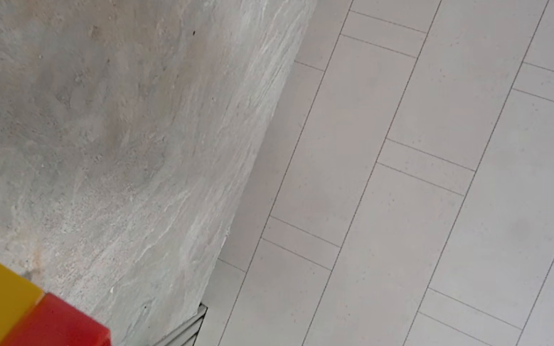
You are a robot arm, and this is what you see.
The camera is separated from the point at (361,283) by 766 millimetres.
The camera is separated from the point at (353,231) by 768 millimetres.
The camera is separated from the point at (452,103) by 760 millimetres.
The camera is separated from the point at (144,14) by 253 millimetres.
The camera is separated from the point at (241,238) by 781 millimetres.
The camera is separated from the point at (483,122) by 755 millimetres.
